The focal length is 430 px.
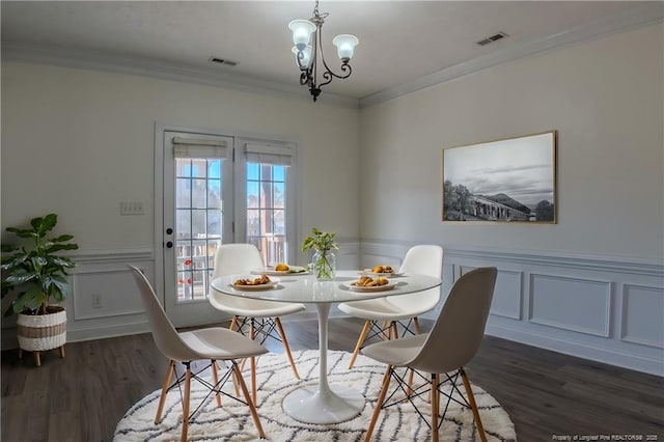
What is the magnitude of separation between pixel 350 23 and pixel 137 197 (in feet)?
7.96

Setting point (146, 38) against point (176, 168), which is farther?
point (176, 168)

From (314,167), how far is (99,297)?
2.56 meters

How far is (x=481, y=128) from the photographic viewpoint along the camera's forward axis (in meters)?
3.92

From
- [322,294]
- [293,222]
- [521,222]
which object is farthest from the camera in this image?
[293,222]

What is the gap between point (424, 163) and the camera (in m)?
4.47

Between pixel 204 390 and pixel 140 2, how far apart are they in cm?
253

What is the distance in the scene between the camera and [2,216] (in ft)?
11.2

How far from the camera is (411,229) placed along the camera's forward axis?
462 centimetres

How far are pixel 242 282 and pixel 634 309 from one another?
273cm

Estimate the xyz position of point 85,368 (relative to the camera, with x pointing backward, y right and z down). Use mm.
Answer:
(-3033, -1750, 1050)

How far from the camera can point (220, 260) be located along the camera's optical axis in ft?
10.4

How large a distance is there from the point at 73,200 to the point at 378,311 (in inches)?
109

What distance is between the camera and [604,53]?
3.12 metres

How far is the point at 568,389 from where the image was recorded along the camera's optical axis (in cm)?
267

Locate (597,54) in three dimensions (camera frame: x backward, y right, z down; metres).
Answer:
(-3.16, 1.96, -1.23)

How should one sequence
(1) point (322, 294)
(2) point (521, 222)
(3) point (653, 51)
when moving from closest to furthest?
(1) point (322, 294) < (3) point (653, 51) < (2) point (521, 222)

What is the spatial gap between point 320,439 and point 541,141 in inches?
111

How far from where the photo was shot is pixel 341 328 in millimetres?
4133

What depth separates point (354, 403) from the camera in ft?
7.92

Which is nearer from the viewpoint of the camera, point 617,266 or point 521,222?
point 617,266

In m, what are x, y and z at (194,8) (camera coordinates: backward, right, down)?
(-2.90, -0.93, -1.44)

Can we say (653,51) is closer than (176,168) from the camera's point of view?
Yes
